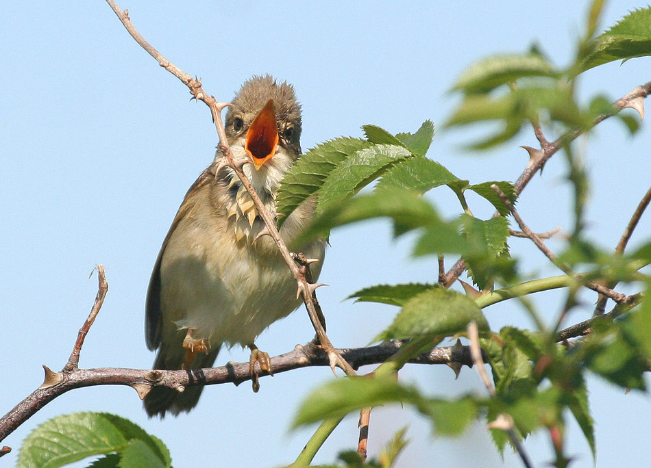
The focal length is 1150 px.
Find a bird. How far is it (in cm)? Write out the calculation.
Position in the image: (229, 250)
Opposite edges: (174, 414), (284, 83)
Apparent size = sqrt((284 - 174)^2 + (414 - 83)^2) = 349 px
Real size: about 12.3 cm
Depth = focal length * real size / apparent size = 1150 * 12.3 / 349 = 40.5 cm
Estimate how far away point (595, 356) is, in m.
0.19
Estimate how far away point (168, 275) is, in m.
0.43
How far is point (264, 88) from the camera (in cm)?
40.6
